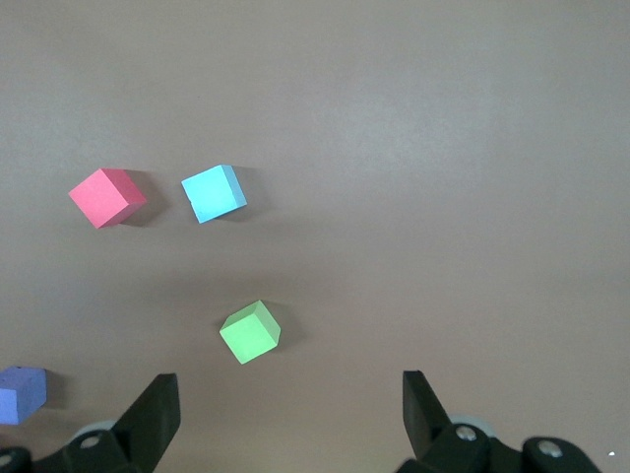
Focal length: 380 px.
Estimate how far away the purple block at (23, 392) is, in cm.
56.6
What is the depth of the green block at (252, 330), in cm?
54.8
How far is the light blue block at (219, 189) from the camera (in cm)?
52.6
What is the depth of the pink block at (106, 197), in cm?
52.0
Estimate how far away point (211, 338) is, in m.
0.600
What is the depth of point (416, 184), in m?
0.555
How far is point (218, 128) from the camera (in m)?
0.547
